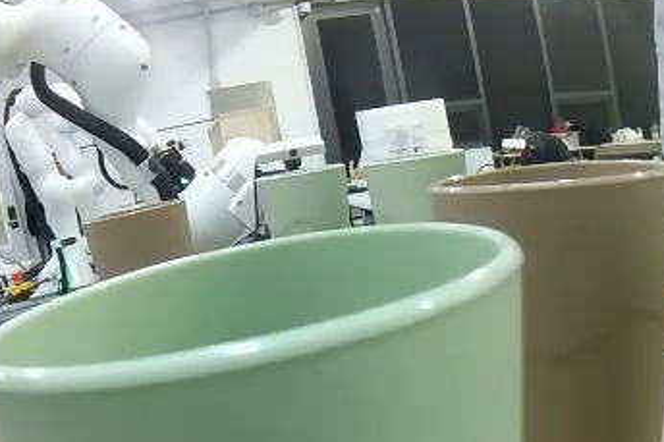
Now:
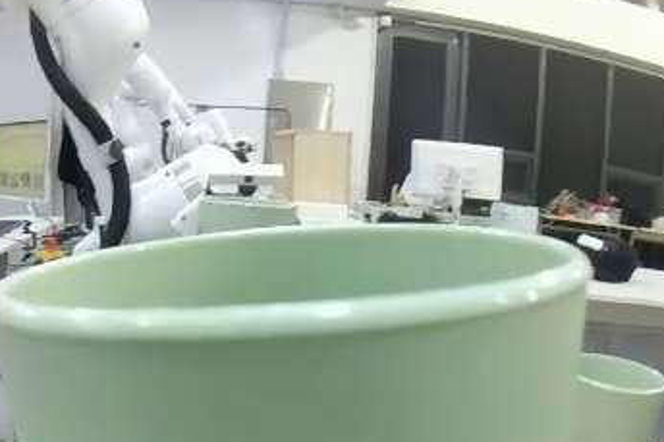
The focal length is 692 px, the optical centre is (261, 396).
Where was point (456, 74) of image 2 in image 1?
[386, 41]
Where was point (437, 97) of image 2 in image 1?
[373, 68]
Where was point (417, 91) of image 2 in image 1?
[353, 67]
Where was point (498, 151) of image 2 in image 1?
[440, 102]
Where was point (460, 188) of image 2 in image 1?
[411, 146]
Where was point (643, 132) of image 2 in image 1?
[580, 51]
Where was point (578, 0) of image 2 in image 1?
out of view
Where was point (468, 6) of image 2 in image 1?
out of view
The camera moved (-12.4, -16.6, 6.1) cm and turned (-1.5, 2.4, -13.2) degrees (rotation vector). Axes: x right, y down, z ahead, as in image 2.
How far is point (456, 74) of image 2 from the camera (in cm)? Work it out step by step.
In image 1: (386, 41)
Lens distortion: too large to triangulate
Estimated depth ~ 536.3 cm
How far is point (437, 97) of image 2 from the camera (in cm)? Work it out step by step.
In image 1: (373, 68)
Lens distortion: too large to triangulate
Estimated depth ~ 543.0 cm
